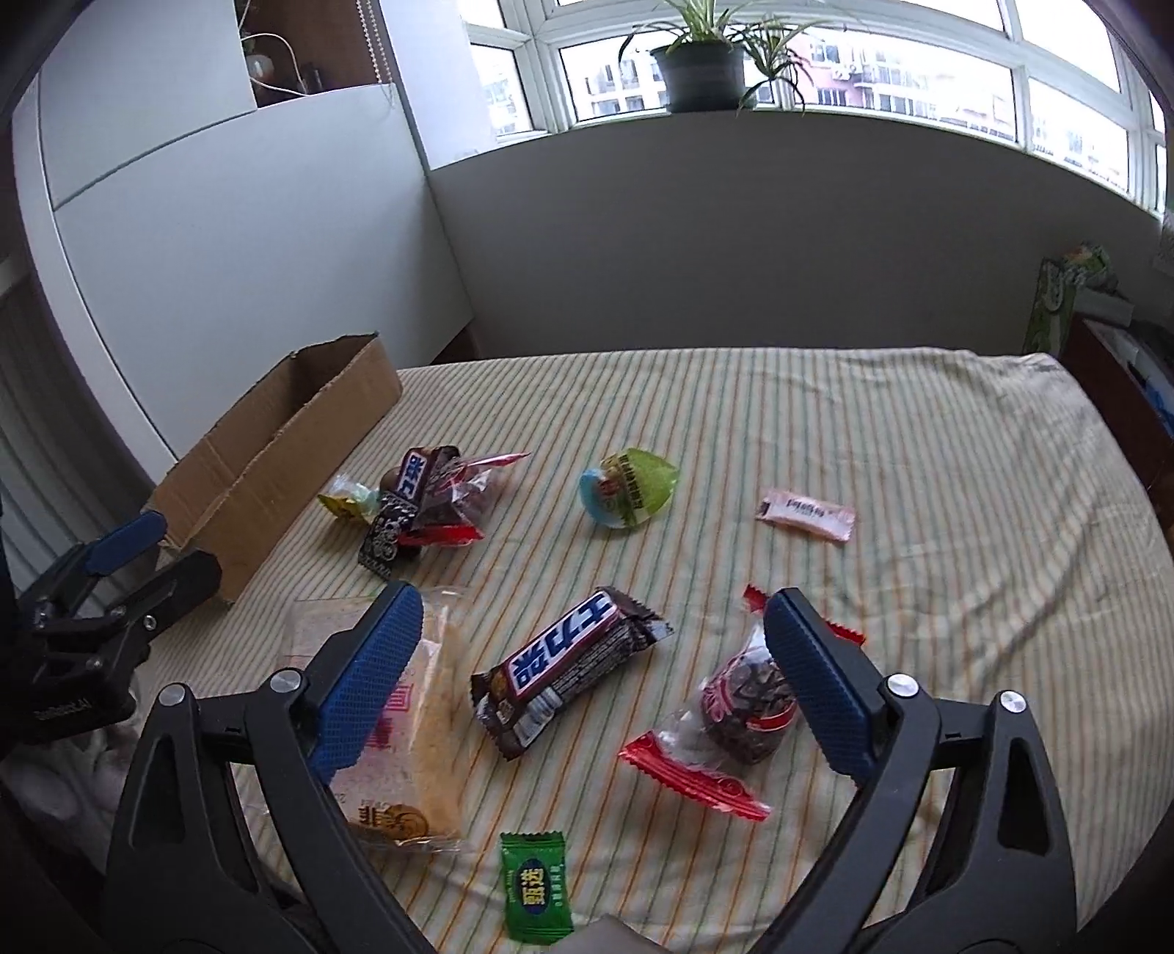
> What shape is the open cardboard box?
Long and rectangular
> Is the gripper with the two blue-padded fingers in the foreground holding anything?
No, its fingers are open and nothing is gripped between them.
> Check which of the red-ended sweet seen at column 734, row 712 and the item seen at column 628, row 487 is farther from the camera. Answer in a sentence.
Out of the red-ended sweet seen at column 734, row 712 and the item seen at column 628, row 487, the one further from the camera is the item seen at column 628, row 487.
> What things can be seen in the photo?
Wrapped snacks and sweets, a cardboard box, striped cloth, a potted plant, windows, a white cabinet and gripper parts
